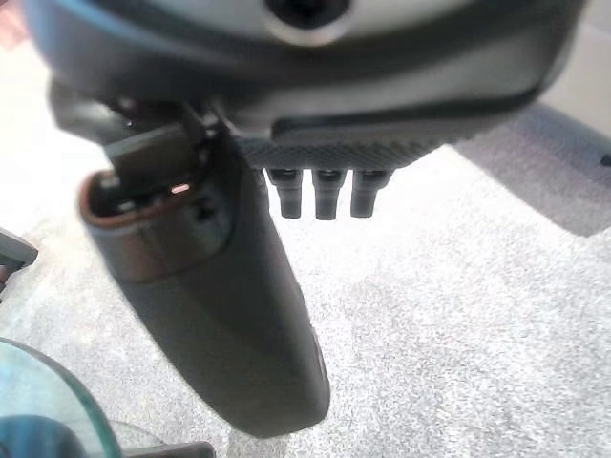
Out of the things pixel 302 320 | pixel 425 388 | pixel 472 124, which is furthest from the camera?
pixel 425 388

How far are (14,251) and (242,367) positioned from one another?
104.6 cm

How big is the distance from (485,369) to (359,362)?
191 millimetres

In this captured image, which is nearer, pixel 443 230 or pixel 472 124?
pixel 472 124

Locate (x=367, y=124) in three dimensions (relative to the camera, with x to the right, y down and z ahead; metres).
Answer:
(0.013, -0.025, 0.062)

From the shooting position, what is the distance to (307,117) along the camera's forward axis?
60 millimetres

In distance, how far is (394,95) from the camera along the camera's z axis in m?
0.056

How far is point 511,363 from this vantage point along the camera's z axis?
0.440 m

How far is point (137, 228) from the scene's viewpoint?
0.199ft

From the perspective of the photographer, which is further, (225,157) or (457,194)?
(457,194)

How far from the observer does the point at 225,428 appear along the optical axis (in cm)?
51.0

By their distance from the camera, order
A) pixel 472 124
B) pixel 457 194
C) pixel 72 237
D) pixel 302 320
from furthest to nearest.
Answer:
pixel 72 237, pixel 457 194, pixel 302 320, pixel 472 124

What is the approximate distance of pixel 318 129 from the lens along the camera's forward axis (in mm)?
63

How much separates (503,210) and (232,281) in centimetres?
62.2

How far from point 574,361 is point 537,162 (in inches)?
14.66

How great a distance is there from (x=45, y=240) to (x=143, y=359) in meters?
0.556

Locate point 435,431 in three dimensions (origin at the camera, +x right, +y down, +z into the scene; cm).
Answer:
(19.4, 28.7, 43.2)

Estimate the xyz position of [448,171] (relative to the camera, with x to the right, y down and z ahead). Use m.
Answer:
(0.307, -0.146, 0.625)

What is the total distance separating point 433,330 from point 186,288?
0.507m

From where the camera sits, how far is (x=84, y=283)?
743mm

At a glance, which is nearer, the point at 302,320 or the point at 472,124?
the point at 472,124

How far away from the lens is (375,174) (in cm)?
13.9

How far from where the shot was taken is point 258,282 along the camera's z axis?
0.249 feet
